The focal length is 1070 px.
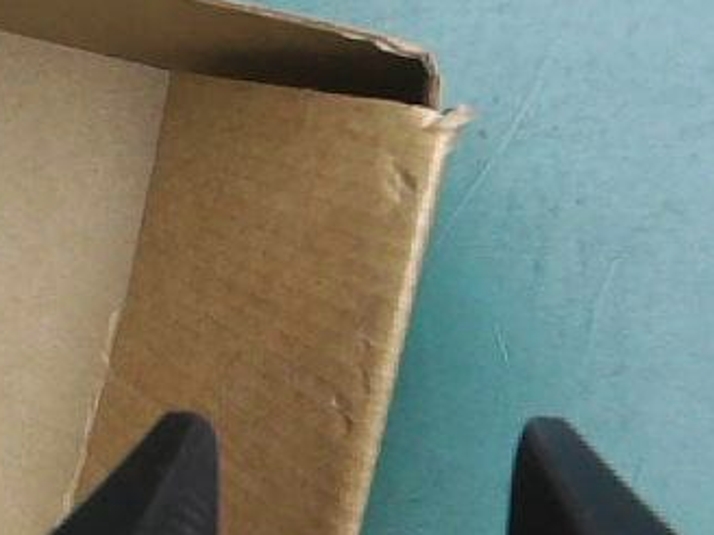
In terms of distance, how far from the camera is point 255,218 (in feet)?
0.727

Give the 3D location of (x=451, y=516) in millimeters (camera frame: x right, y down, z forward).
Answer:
(25, 66, 289)

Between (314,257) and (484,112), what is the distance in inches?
3.95

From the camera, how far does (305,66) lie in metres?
0.218

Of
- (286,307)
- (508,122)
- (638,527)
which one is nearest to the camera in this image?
(638,527)

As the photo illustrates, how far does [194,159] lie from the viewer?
258 millimetres

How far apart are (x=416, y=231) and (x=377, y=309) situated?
0.015 m

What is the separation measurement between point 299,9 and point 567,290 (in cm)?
10.2

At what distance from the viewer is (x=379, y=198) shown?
0.184 meters

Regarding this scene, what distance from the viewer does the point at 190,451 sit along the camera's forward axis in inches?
4.23

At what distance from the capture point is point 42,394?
0.947 ft

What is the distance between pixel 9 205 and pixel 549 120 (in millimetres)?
145

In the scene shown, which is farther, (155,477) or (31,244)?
(31,244)

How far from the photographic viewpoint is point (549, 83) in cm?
28.0

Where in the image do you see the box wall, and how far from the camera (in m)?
[288, 283], 0.206 m

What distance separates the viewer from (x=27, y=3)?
0.236 m

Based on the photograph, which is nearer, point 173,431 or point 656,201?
point 173,431

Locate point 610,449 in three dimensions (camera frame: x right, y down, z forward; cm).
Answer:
(6.6, 4.7, 28.5)
